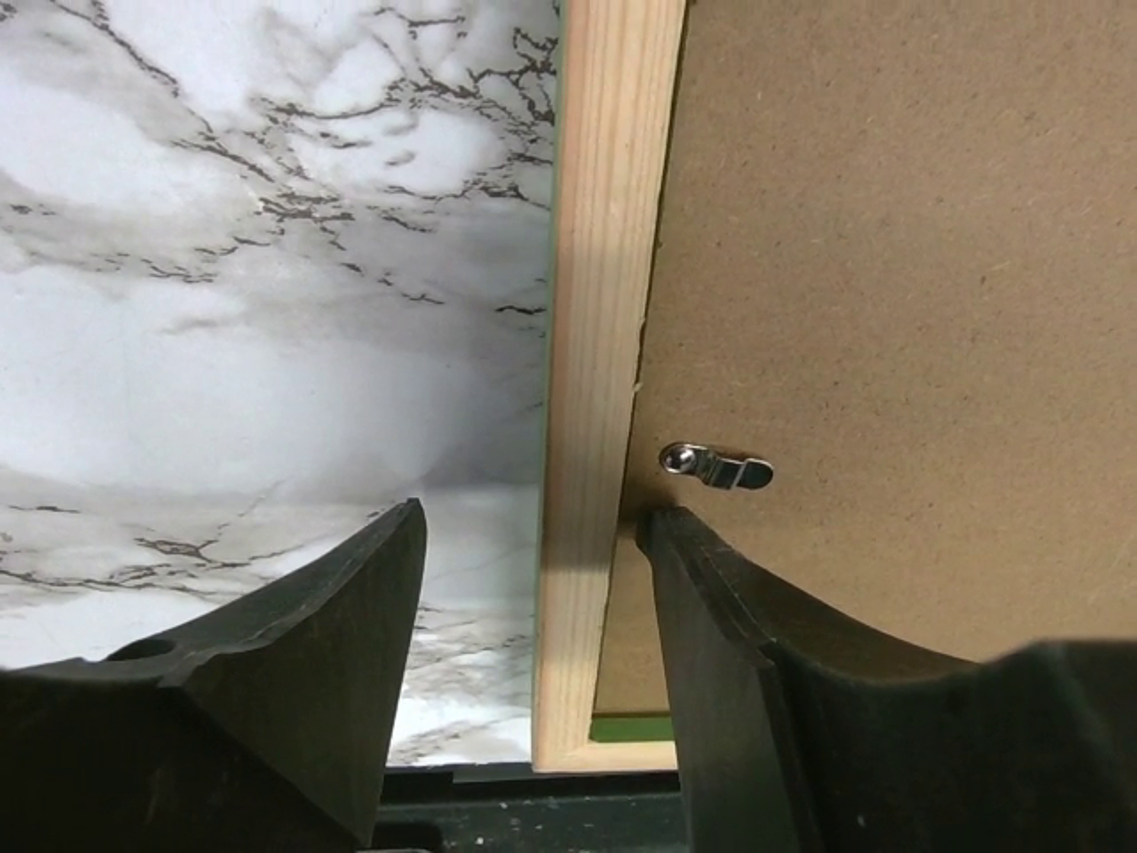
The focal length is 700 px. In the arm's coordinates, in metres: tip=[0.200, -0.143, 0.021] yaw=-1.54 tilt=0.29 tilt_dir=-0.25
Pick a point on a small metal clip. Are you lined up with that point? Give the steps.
Small metal clip: pixel (723, 470)
Where the gripper would land: (543, 522)
Offset right in the picture ≈ 0.040 m
Offset up in the picture ≈ 0.008 m
Picture right, in the arm's axes = (cos(yaw), sin(yaw)) = (cos(-1.54), sin(-1.54)) = (0.031, -1.000)
Picture up, in the arm's axes = (-sin(yaw), cos(yaw)) = (1.000, 0.031)
Move = offset right * picture right + offset up * picture up = 0.040 * (0.031, -1.000) + 0.008 * (1.000, 0.031) = (0.009, -0.040) m
Goal = tip + move = (0.200, -0.143) + (0.009, -0.040) = (0.209, -0.183) m
Length of the move = sqrt(0.009^2 + (-0.040)^2) = 0.041 m
Lined up (within 0.02 m)? 0.041 >= 0.02, so no
